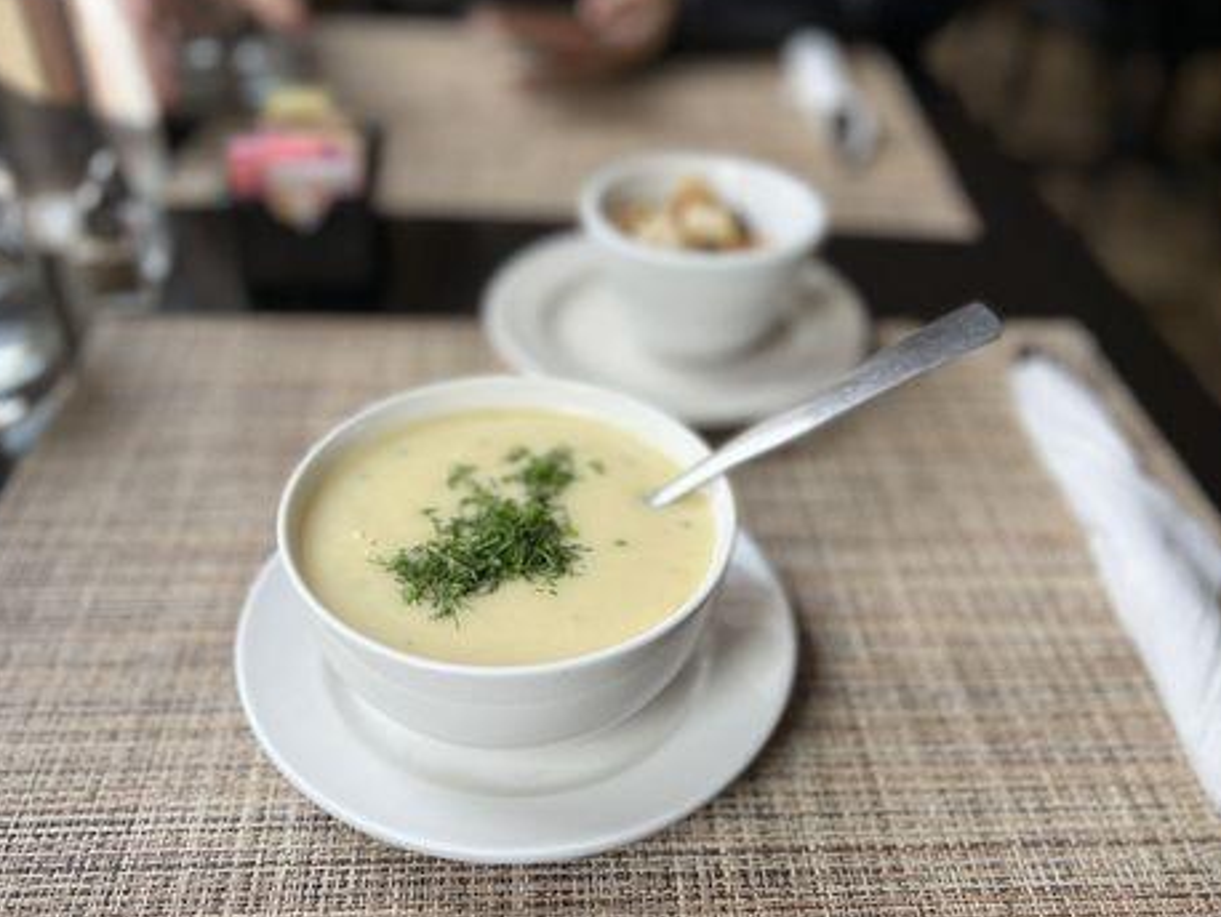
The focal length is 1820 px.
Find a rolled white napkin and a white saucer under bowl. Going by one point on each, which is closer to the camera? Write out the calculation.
Rolled white napkin: pixel (1166, 601), depth ~ 52.4 cm
White saucer under bowl: pixel (537, 777), depth ~ 45.6 cm
Depths: 45.6 < 52.4
Answer: white saucer under bowl
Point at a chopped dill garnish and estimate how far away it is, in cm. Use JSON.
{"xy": [494, 534], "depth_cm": 46.8}
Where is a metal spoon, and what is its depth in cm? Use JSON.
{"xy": [846, 393], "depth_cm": 49.3}
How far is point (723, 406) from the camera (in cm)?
60.4
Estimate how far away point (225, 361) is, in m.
0.631
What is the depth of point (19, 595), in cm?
52.3
